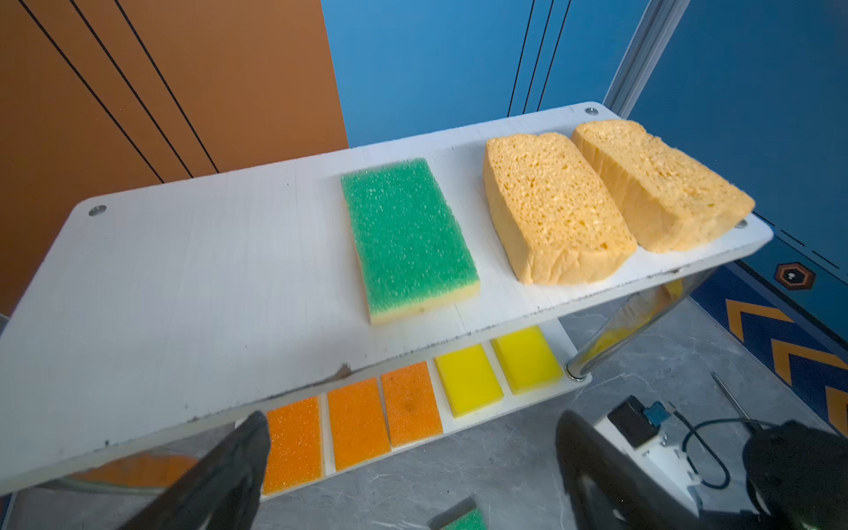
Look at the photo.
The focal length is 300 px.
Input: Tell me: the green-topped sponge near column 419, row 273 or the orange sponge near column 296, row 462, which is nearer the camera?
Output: The green-topped sponge.
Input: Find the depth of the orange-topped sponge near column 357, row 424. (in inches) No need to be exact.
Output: Approx. 15 in.
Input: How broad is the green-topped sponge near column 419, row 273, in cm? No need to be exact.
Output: Approx. 7 cm.
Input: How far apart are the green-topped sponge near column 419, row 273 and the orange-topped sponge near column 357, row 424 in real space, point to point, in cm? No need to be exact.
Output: Approx. 30 cm.
